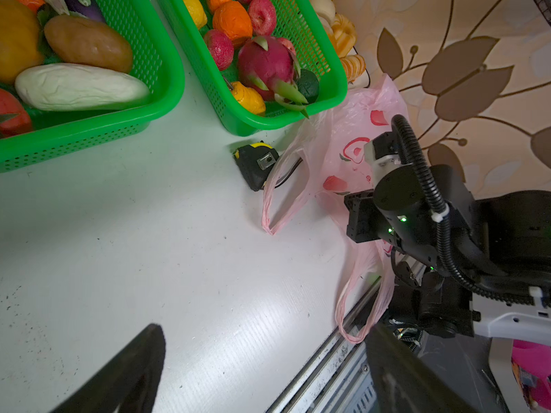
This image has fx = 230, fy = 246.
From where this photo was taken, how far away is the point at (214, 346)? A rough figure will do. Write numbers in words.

Three hundred two millimetres.

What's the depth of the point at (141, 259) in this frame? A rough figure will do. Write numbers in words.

Two hundred eighty-four millimetres.

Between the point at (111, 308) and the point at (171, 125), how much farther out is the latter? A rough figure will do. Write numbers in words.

Eighty-six millimetres.

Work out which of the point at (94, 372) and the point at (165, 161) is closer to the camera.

The point at (94, 372).

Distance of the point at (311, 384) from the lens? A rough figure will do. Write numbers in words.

Three hundred fifty-four millimetres.

